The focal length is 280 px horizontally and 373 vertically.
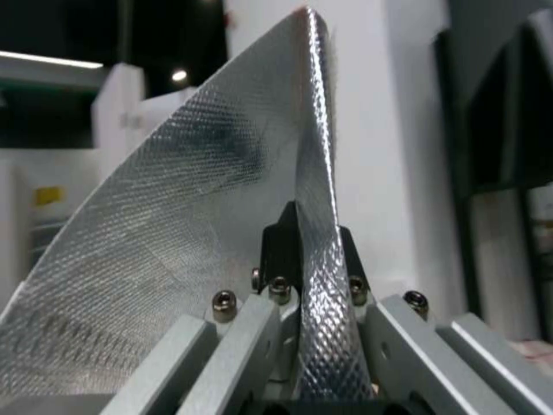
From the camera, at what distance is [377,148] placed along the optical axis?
0.926m

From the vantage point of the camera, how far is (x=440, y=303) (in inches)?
34.87

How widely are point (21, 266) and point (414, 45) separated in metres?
3.741

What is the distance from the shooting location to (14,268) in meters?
2.666

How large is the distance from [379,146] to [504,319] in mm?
615

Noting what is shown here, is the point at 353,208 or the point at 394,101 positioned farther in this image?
the point at 353,208

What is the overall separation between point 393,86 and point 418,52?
0.175 m

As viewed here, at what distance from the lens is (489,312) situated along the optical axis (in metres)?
0.906

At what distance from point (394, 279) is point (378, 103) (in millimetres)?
432

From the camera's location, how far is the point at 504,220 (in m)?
0.994

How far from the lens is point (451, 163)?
33.65 inches

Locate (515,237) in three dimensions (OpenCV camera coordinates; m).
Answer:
(0.854, 0.076, 1.002)

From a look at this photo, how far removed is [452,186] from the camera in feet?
2.839

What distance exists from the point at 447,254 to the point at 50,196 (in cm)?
421.0

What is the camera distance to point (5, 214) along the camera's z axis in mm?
2568

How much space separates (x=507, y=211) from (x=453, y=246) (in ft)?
0.849

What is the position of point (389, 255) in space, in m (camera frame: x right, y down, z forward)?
(0.361, 0.112, 0.908)

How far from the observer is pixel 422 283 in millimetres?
862

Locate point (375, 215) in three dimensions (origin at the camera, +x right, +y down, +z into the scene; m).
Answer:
(0.327, 0.016, 0.948)
